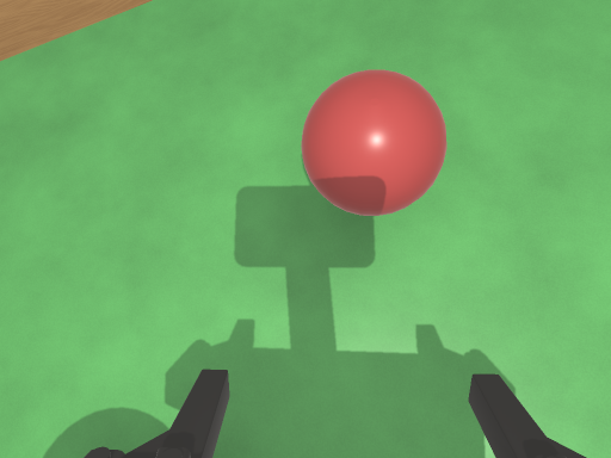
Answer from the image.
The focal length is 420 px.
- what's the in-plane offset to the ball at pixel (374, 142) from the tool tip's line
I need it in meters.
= right: 0.013, then up: 0.059
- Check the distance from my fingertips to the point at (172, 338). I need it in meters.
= 0.124
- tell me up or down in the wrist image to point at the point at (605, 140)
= up
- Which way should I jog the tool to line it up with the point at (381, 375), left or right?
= right
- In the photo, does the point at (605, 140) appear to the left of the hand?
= no
